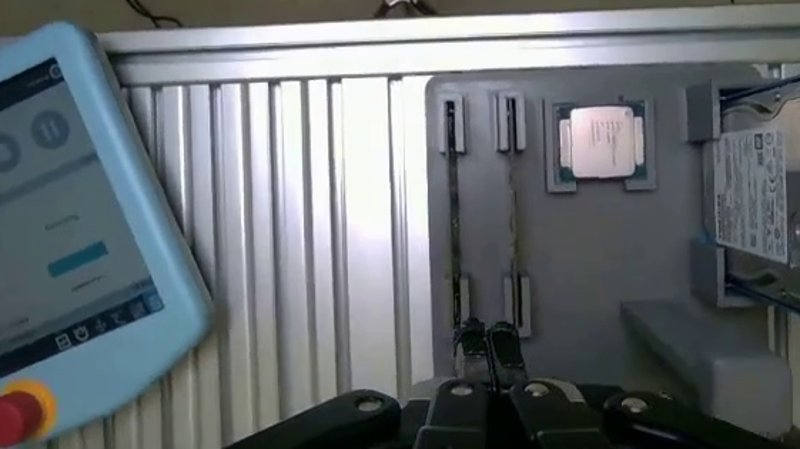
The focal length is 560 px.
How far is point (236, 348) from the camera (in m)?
0.363
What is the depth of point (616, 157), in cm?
33.2
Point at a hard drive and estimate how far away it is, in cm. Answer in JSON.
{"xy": [796, 168], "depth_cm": 23.8}
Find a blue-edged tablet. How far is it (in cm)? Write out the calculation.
Pixel: (94, 294)
Endpoints: (96, 43), (96, 416)
Size in the image = 416 - 43 = 373 px
Actual size ≈ 22.3 cm
Distance from the camera = focal length · actual size / size in the image = 560 · 22.3 / 373 = 33.5 cm
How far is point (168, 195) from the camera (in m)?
0.364
